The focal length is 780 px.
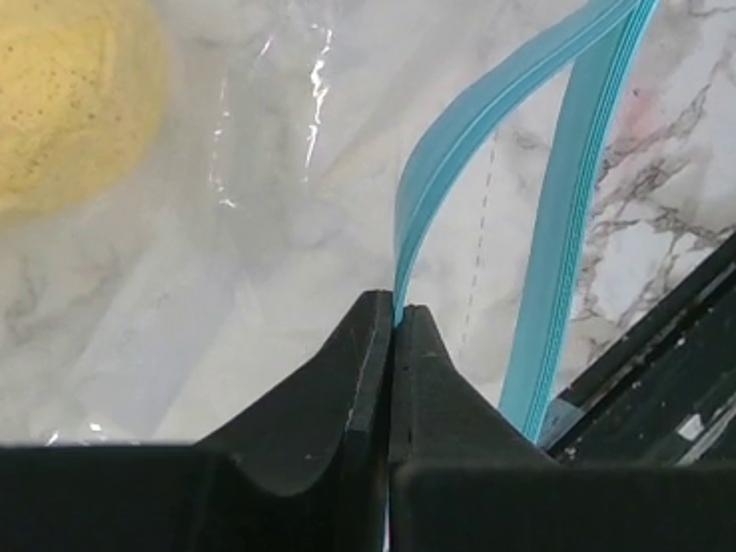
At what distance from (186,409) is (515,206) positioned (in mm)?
178

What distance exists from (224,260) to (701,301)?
27.2 cm

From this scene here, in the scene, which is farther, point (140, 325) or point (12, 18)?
point (140, 325)

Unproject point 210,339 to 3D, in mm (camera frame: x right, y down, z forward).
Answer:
(-67, 27, 342)

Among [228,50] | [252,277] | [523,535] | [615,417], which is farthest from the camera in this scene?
[615,417]

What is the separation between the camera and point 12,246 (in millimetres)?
308

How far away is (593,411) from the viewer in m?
0.426

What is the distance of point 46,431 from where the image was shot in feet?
1.077

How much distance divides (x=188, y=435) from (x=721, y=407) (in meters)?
0.304

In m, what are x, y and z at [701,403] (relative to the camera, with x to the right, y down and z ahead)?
(0.194, 0.074, 0.447)

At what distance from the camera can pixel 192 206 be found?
1.072 feet

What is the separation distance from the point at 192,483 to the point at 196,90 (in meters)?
0.299

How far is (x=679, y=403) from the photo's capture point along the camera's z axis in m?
0.442

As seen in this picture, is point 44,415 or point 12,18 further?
point 44,415

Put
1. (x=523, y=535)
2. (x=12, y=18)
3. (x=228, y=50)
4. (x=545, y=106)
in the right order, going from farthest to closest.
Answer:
(x=545, y=106)
(x=228, y=50)
(x=12, y=18)
(x=523, y=535)

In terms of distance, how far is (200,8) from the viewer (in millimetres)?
310

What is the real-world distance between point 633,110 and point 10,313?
0.988 ft

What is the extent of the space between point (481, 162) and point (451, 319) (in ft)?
0.253

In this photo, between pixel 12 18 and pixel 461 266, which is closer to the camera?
pixel 12 18

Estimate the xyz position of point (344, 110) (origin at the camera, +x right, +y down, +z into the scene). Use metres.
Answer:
(-0.010, -0.072, 0.338)

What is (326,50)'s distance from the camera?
0.330 meters

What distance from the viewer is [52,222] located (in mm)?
311

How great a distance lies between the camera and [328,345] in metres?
0.116
